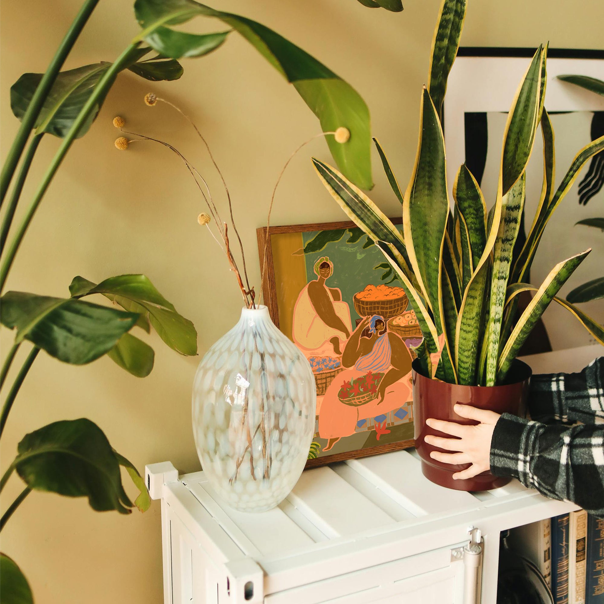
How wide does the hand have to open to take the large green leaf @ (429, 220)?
approx. 0.06 m
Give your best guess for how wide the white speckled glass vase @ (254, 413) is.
approx. 0.17 m
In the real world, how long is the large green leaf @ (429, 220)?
approx. 0.41 m
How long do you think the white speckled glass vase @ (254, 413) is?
approx. 0.28 m
